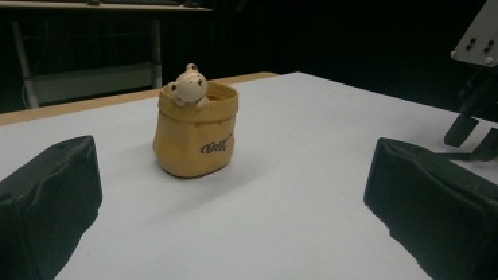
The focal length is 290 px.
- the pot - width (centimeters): 7.6
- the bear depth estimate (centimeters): 23.8
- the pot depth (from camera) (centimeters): 26.6
